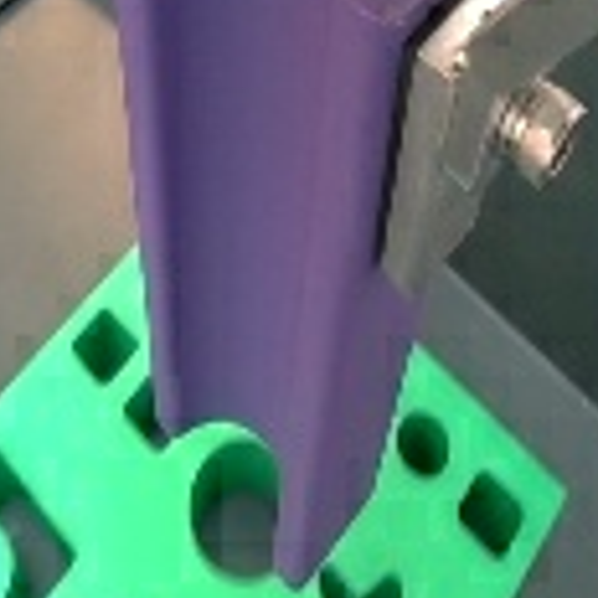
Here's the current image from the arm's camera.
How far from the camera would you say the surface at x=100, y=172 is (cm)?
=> Somewhere near 51.0cm.
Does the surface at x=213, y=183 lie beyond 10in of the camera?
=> no
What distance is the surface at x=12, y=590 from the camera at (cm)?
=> The surface at x=12, y=590 sits about 36.2cm away.
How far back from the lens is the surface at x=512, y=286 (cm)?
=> Approximately 47.9cm.
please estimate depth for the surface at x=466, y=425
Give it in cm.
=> 40.9cm.
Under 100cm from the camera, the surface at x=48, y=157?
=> yes
